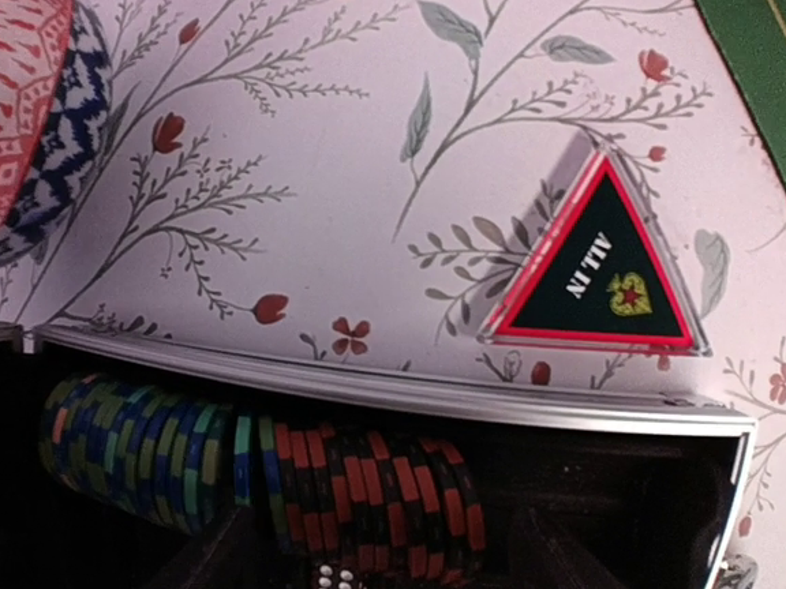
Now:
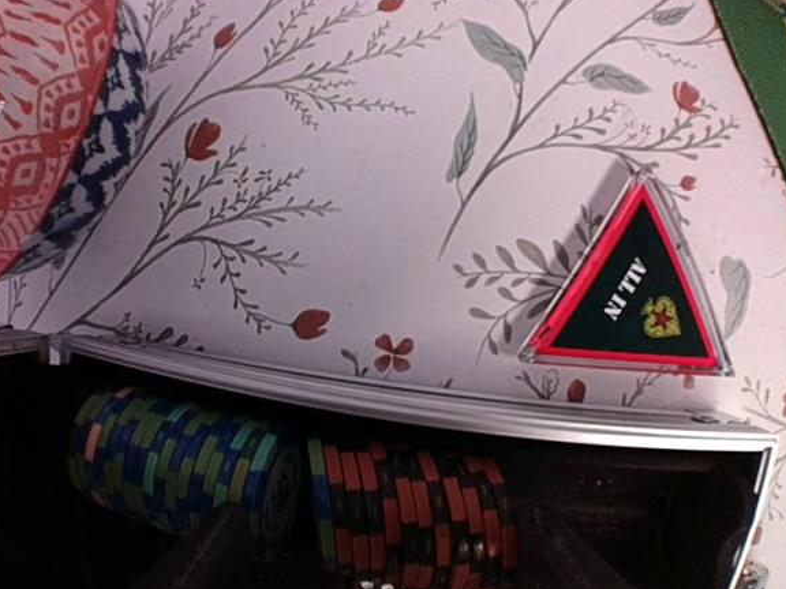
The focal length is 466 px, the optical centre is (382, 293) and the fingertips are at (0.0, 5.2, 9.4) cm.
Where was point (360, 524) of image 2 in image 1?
[310, 501]
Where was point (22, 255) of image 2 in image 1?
out of view
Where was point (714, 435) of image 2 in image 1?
[687, 419]
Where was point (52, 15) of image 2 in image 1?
[26, 21]
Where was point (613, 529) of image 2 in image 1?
[584, 519]
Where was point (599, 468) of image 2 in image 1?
[566, 453]
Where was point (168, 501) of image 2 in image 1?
[127, 479]
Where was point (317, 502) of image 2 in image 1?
[268, 479]
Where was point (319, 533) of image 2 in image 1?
[268, 513]
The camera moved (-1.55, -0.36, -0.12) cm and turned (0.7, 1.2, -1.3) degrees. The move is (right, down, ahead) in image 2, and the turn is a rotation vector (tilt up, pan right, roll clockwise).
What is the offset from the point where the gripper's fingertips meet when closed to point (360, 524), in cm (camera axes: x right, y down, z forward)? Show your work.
In image 1: (310, 501)
Lens distortion: too large to triangulate
Estimated depth ≈ 9.2 cm
Right of the camera ≈ -0.5 cm
Down from the camera ≈ 5.0 cm
Offset = (right, down, depth) - fingertips = (-0.5, 5.0, 9.2) - (0.0, 5.2, 9.4) = (-0.5, -0.2, -0.2) cm
Would closing now pinch that exact spot? yes
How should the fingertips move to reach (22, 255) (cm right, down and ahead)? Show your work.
In image 1: out of view, so can't triangulate
Estimated depth ≈ 9.7 cm
Right of the camera ≈ -9.4 cm
Down from the camera ≈ -1.0 cm
Offset = (right, down, depth) - fingertips = (-9.4, -1.0, 9.7) - (0.0, 5.2, 9.4) = (-9.4, -6.2, 0.3) cm
Would closing now pinch that exact spot? no
